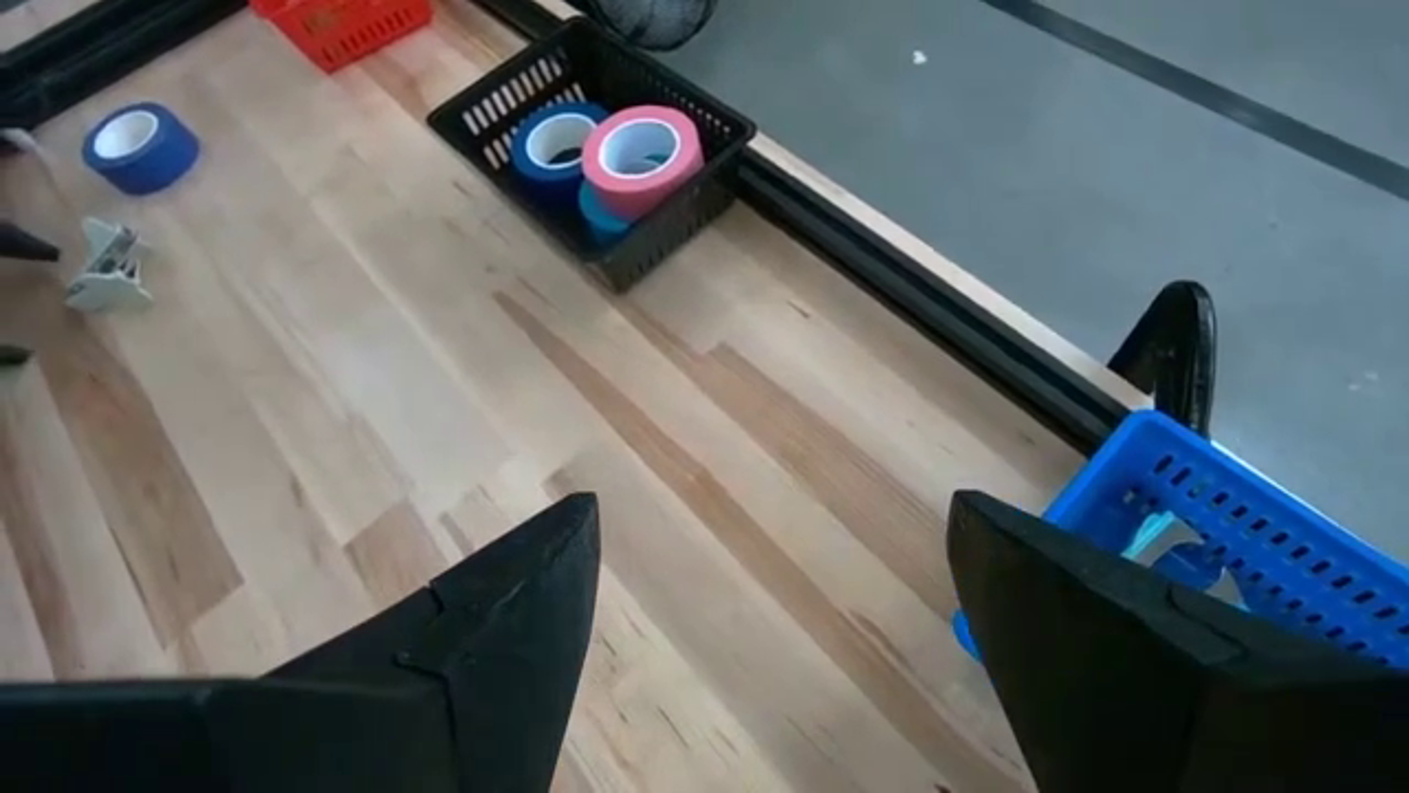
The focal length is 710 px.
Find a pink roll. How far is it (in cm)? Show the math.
Location: (643, 155)
Edges: (596, 190), (688, 117)
Size in pixels = √((688 - 596)² + (190 - 117)²) = 117 px
Real size ≈ 6.2 cm
Distance = focal length × real size / size in pixels = 710 × 6.2 / 117 = 37.6 cm
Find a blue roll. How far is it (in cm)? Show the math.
Location: (139, 146)
Edges: (108, 117), (173, 182)
Size in pixels = √((173 - 108)² + (182 - 117)²) = 92 px
Real size ≈ 6.3 cm
Distance = focal length × real size / size in pixels = 710 × 6.3 / 92 = 48.6 cm
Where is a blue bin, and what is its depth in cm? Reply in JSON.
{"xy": [1324, 584], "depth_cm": 24.3}
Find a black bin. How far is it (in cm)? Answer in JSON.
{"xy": [580, 67], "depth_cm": 43.2}
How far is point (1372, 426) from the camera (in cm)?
114.8
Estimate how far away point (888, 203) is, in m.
1.486
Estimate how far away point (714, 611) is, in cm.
30.3
